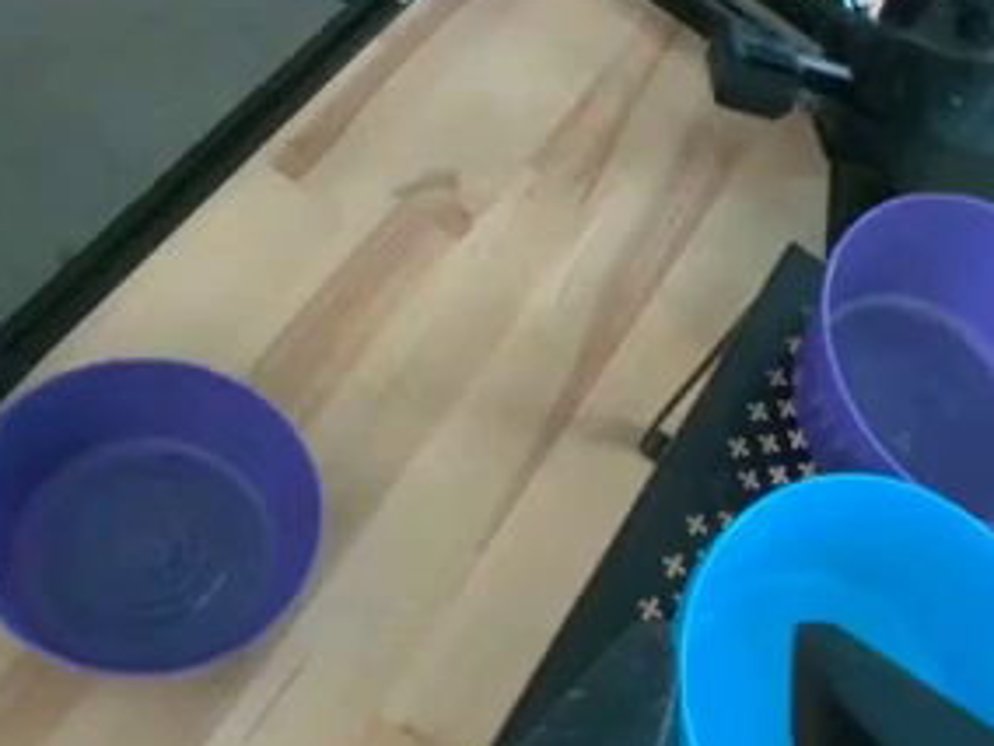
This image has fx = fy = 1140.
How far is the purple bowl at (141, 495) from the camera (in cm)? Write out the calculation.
Physical size: about 11.3 cm
Edge pixels: (140, 362), (140, 674)
Size in the image = 674 - 362 = 312 px
Distance from the camera = focal length * physical size / size in the image = 1140 * 11.3 / 312 = 41.3 cm
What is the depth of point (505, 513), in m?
0.493
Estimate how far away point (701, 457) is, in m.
0.357
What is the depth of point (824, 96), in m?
0.491
